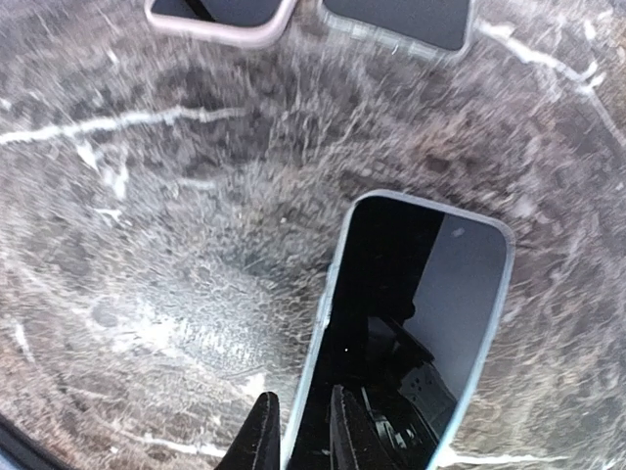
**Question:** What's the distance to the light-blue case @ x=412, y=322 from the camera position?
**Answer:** 128 mm

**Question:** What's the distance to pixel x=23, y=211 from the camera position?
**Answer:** 149 mm

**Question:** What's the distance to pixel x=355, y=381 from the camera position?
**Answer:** 132 mm

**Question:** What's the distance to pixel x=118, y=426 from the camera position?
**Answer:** 148 mm

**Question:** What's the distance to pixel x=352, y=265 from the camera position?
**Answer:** 127 mm

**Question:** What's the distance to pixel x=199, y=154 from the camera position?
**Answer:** 143 mm

